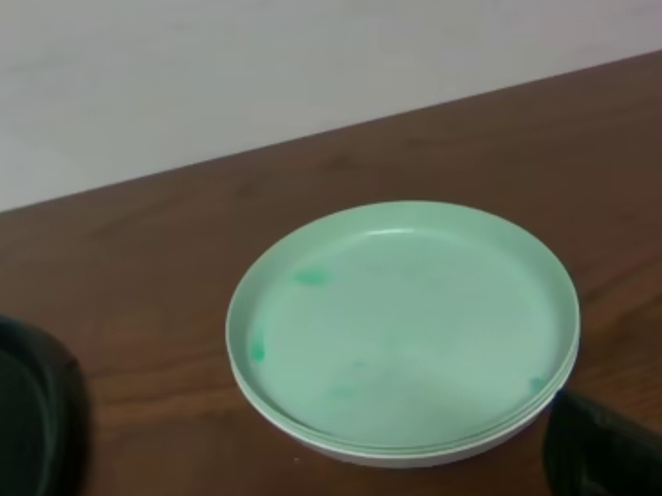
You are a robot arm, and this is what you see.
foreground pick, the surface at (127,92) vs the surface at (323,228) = surface at (323,228)
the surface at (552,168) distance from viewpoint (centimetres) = 48.4
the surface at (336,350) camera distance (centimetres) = 34.2
